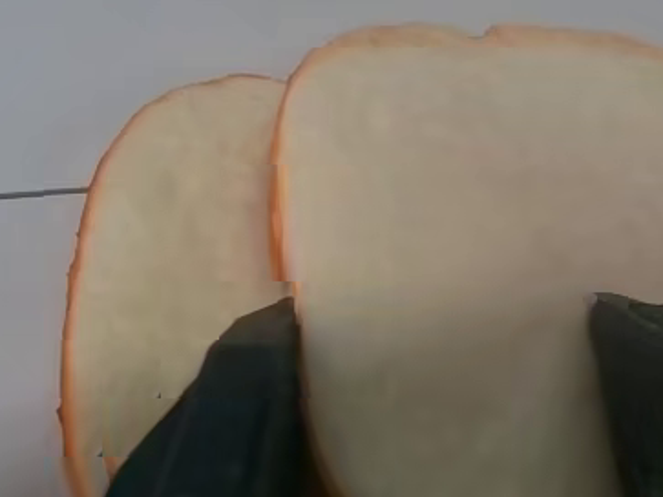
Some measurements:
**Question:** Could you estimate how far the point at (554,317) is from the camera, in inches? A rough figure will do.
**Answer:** Around 4 inches

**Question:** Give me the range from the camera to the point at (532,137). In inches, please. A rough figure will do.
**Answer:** Around 4 inches

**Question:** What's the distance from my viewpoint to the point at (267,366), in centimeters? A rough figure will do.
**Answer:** Around 8 centimeters

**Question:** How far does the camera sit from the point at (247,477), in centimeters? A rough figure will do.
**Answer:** Around 6 centimeters

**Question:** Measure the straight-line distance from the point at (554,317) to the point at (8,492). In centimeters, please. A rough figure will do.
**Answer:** Around 8 centimeters

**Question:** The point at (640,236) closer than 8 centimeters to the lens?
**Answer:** No

